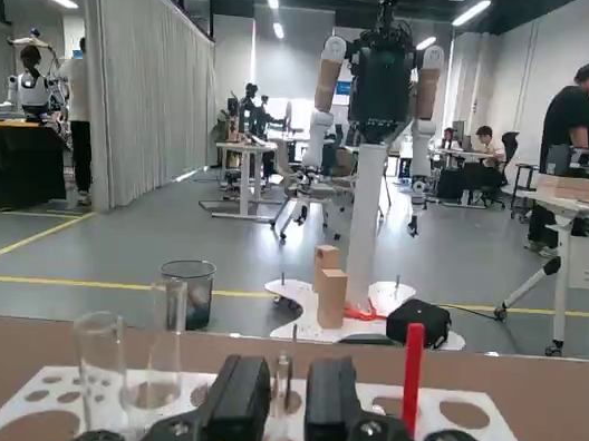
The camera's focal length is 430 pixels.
The distance between the lens and pixel [247, 177] is 4.51 m.
In this photo, of pixel [78, 232] and the red tube at [413, 371], the more distant one is pixel [78, 232].
Pixel [509, 179] is more remote from the camera than pixel [114, 225] by 2.91 m.
